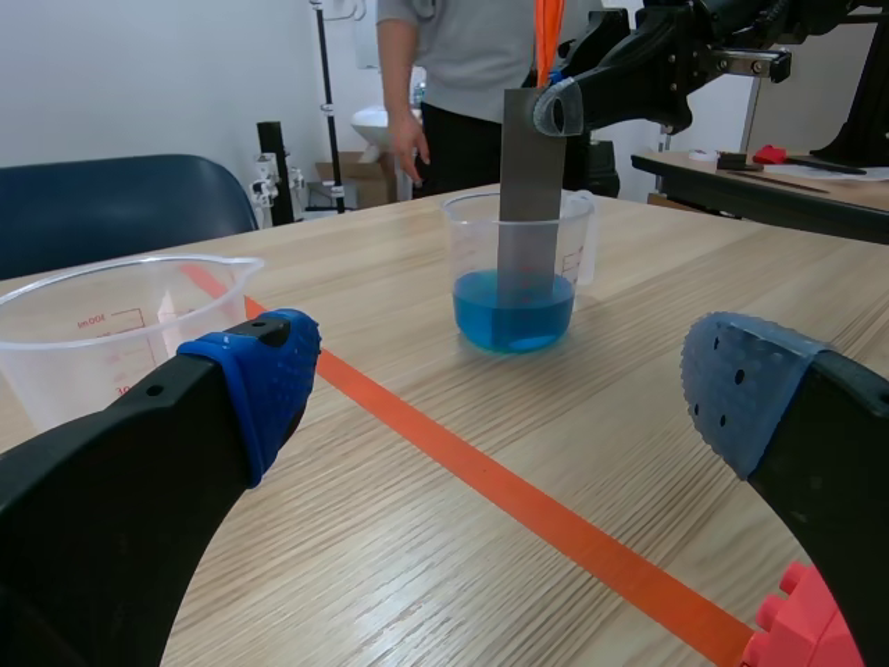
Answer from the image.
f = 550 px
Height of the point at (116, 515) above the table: 0.109 meters.
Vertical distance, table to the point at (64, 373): 0.077 meters.
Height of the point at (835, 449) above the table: 0.112 meters.
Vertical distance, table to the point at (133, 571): 0.099 meters.
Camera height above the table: 0.160 meters.
